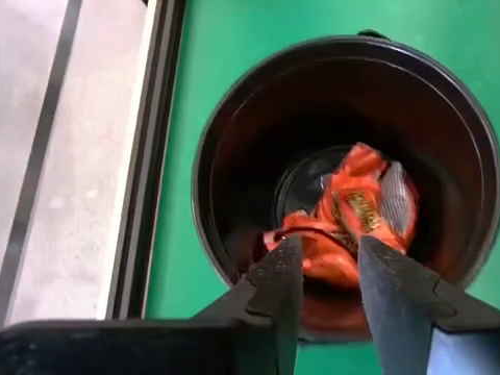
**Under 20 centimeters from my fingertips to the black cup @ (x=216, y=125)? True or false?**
True

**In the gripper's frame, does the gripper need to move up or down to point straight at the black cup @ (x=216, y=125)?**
Up

